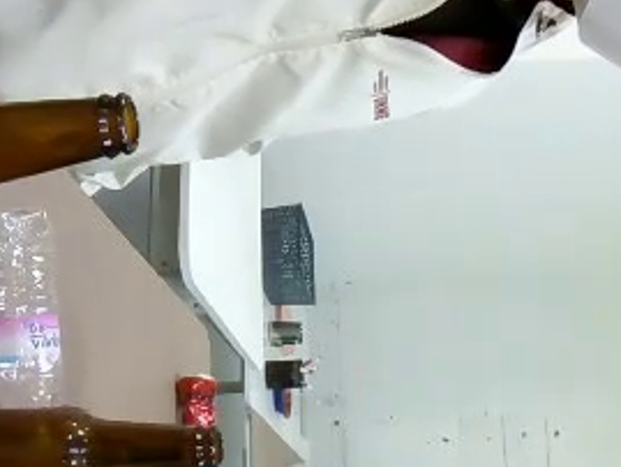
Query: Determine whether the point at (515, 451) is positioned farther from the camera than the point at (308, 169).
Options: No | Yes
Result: Yes
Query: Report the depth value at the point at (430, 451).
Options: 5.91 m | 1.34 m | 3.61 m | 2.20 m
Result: 3.61 m
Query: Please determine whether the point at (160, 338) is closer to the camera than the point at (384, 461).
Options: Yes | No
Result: Yes
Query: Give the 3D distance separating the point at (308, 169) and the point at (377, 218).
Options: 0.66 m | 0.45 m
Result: 0.45 m
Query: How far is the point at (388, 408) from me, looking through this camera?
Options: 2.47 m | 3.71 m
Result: 3.71 m
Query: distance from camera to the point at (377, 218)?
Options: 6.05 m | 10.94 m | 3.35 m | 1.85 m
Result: 3.35 m
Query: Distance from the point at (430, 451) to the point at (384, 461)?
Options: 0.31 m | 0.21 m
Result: 0.21 m
